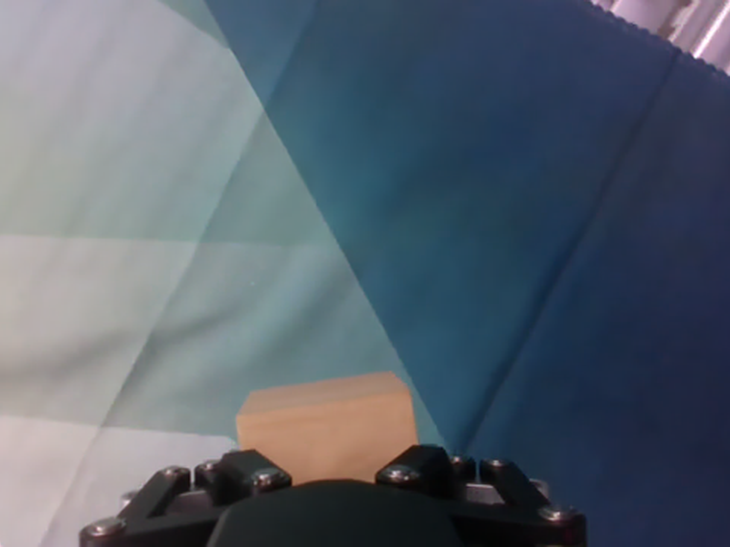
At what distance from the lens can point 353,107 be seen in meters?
0.405

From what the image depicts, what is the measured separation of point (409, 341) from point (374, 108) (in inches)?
5.53

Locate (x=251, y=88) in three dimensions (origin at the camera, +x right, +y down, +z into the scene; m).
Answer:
(-0.067, -0.109, 0.403)

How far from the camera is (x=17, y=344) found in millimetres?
407

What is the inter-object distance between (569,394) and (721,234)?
13.1 cm

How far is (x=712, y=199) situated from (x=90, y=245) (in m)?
0.371

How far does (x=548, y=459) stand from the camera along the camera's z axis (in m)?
0.422

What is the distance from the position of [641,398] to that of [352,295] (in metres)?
0.185

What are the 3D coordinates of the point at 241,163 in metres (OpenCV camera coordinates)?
(-0.074, -0.065, 0.405)

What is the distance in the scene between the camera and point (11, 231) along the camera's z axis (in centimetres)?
40.3

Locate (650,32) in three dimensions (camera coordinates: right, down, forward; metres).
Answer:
(0.168, -0.142, 0.410)

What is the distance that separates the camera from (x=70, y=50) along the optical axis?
398 mm

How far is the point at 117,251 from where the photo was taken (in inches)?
15.98

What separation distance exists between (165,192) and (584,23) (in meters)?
0.267

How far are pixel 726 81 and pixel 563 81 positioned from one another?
9.6cm

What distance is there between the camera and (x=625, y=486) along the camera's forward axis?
16.71 inches

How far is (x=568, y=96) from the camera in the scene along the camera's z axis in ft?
1.344

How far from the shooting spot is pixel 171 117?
402 millimetres
